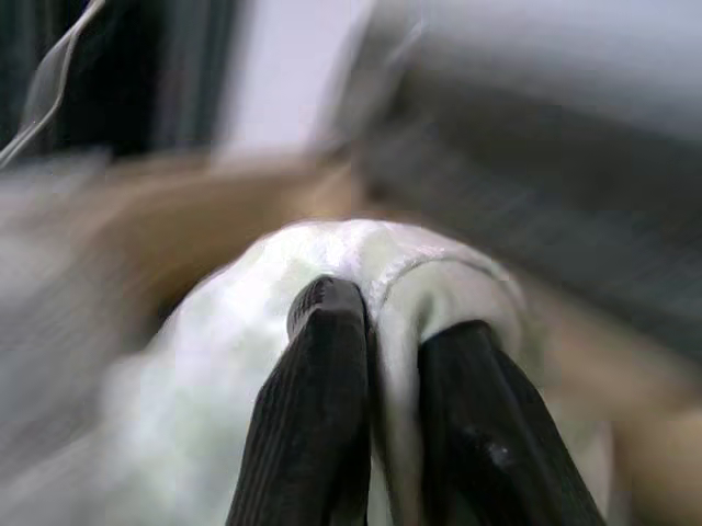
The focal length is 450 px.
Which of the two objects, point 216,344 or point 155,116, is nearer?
point 216,344

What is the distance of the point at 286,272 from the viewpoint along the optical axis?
0.113m

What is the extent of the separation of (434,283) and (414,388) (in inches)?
0.68

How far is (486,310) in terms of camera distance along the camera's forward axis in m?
0.074

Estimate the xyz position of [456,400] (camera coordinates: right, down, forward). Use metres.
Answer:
(0.015, 0.020, 0.061)

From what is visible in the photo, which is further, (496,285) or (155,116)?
(155,116)

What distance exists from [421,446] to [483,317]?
0.022m

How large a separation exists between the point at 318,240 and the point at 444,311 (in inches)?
1.80

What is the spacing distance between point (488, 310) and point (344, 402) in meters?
0.030

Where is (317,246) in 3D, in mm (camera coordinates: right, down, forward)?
(-8, -3, 107)

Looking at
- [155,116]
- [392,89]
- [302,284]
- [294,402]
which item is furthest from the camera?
[155,116]

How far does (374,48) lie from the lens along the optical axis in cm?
39.5

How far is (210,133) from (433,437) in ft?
2.950

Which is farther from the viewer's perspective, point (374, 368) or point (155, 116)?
point (155, 116)

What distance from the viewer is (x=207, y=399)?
0.110 metres

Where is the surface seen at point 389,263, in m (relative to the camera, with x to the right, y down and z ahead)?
(0.007, 0.001, 0.080)

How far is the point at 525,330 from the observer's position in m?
0.084

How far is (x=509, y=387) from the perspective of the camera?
6.2cm

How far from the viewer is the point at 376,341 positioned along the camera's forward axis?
0.235 ft

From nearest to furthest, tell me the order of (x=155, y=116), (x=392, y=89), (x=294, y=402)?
(x=294, y=402), (x=392, y=89), (x=155, y=116)

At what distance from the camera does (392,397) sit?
6.8 cm

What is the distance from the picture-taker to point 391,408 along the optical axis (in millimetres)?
68
